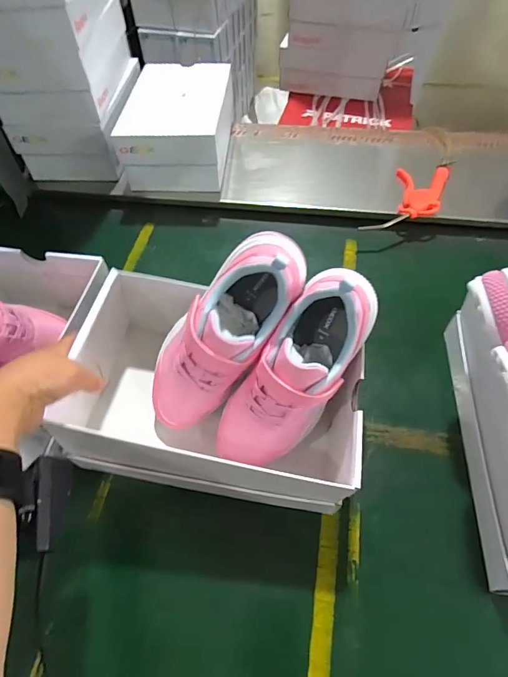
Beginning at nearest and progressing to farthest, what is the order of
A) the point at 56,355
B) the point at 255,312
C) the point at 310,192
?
the point at 56,355 → the point at 255,312 → the point at 310,192

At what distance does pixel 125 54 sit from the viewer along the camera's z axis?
30.31 inches

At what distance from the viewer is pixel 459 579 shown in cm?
41.0

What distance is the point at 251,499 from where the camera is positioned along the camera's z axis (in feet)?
1.45

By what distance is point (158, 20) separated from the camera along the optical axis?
1.68 meters

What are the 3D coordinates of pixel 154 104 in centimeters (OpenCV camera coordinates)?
(-17.6, -41.4, 71.3)

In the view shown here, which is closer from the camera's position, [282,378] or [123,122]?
[282,378]

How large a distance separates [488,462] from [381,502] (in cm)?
11.9

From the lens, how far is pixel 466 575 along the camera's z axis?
1.348 ft

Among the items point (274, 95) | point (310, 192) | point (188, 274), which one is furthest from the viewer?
point (274, 95)

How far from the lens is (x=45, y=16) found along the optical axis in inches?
21.64

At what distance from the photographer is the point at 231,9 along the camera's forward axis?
70.12 inches

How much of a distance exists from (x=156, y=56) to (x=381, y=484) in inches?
78.01

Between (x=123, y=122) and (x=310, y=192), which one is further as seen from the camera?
(x=310, y=192)

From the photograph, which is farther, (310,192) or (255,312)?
(310,192)

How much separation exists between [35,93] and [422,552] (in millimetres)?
824

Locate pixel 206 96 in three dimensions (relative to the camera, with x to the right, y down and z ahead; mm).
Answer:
(-83, -427, 714)

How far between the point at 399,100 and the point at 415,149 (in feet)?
1.78

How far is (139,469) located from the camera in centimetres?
45.4

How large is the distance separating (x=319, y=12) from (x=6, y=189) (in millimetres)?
938

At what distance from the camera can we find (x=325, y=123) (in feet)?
3.70

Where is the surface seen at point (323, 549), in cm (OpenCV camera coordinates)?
(7.2, 21.9, 41.8)

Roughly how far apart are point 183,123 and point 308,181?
12.19 inches
